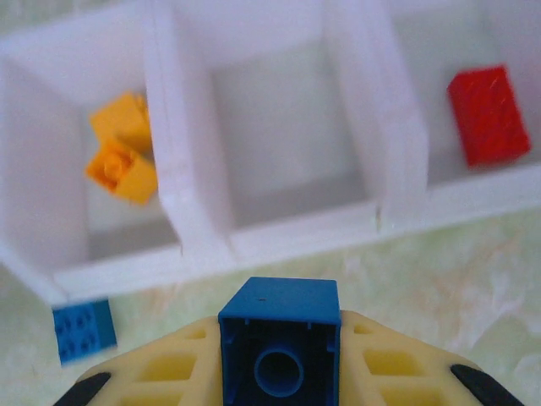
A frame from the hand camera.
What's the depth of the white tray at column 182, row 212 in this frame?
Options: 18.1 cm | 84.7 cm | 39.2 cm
18.1 cm
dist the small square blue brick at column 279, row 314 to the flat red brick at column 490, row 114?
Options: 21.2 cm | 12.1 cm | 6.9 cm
21.2 cm
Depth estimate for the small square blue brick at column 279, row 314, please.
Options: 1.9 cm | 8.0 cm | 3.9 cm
8.0 cm
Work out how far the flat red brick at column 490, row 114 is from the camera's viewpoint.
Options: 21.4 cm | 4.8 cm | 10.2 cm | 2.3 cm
21.4 cm
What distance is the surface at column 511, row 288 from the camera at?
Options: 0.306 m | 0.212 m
0.212 m
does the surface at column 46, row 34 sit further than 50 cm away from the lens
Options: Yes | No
No
